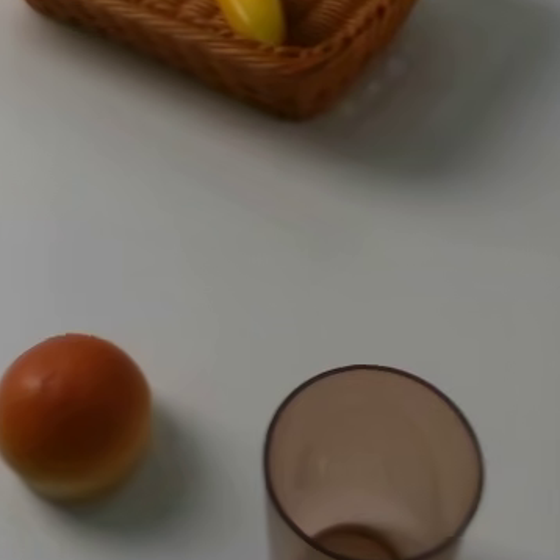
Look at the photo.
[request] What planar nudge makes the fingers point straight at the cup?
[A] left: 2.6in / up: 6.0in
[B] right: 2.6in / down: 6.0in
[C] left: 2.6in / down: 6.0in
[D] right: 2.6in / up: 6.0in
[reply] B
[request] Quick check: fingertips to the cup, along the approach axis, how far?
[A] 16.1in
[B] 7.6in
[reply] B
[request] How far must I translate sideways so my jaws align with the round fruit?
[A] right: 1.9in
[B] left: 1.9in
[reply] B
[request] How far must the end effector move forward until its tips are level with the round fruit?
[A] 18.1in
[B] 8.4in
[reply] B
